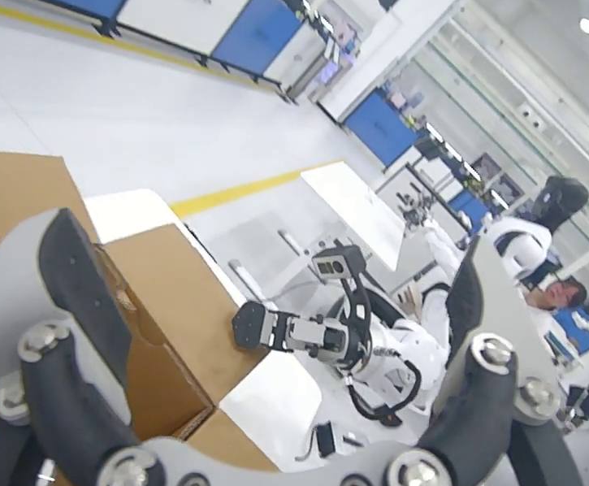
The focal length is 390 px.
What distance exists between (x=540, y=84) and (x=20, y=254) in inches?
274.13

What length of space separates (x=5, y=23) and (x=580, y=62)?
6539 mm

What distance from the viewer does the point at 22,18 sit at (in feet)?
7.11

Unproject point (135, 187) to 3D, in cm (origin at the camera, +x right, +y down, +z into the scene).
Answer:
(-82.6, -29.0, 196.1)

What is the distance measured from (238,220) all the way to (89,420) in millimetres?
2511

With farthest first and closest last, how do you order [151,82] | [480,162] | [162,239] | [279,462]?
[480,162]
[151,82]
[279,462]
[162,239]

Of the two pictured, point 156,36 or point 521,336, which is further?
point 156,36

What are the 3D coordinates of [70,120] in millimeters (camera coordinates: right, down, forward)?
(-1173, -639, 1913)

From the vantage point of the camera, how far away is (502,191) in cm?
614.2

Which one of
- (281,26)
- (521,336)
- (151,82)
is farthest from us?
(281,26)

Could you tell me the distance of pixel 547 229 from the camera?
1782 mm

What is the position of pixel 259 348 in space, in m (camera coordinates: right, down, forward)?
(-0.045, 0.138, 0.515)

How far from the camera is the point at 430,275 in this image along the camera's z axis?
2124mm

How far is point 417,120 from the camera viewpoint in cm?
628.9

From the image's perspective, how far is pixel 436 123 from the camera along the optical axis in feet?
20.67

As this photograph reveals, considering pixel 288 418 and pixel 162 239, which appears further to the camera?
pixel 288 418

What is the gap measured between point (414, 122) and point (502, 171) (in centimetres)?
155.8

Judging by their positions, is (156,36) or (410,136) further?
(410,136)

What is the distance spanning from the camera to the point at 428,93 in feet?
20.22

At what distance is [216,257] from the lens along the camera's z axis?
6.902ft

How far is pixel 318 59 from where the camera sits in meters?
5.42

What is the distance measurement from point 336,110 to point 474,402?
584.5 centimetres

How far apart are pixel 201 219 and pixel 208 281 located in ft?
5.87
